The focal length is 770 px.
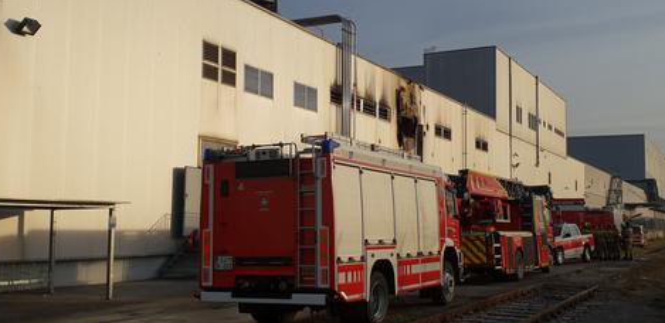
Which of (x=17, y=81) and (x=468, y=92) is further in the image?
(x=468, y=92)

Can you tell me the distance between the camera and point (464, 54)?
5802 cm

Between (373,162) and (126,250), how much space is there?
12.3 meters

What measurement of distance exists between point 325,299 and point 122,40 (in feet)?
45.8

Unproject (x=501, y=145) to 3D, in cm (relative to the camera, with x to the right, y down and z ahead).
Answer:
(1250, -121, 5679)

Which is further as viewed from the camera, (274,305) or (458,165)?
(458,165)

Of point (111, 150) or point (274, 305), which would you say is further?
point (111, 150)

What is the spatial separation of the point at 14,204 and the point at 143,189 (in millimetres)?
7699

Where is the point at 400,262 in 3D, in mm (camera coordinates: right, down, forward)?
(1232, 1835, 13874)

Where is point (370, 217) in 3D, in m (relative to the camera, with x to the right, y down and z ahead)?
(0.64, 0.94, 12.85)

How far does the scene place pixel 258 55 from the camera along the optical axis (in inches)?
1136

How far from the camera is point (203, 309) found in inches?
656

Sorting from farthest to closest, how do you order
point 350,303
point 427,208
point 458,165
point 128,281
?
point 458,165 → point 128,281 → point 427,208 → point 350,303

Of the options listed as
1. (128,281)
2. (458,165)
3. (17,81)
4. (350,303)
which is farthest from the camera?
(458,165)

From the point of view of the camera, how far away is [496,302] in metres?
17.0

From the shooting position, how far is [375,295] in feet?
43.1

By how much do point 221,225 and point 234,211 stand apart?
327mm

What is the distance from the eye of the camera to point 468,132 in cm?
4945

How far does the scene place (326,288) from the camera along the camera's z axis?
11.6 m

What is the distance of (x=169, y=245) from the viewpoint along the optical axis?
81.5ft

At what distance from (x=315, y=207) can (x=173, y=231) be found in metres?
14.3

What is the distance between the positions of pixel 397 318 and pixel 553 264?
21130 mm

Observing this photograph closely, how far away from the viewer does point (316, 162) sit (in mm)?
11875
